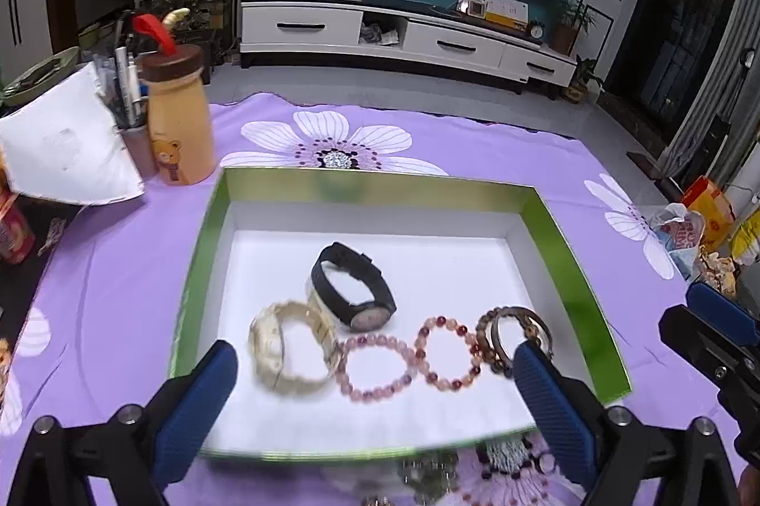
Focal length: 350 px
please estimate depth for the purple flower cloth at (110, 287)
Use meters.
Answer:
About 0.234 meters.
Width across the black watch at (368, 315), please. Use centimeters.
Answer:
About 7.3 centimeters.
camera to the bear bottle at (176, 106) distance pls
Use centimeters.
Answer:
About 27.1 centimeters.
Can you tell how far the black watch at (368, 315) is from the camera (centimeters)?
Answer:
About 24.0 centimeters.
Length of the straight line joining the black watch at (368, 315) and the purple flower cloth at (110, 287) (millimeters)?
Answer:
About 222 millimeters.
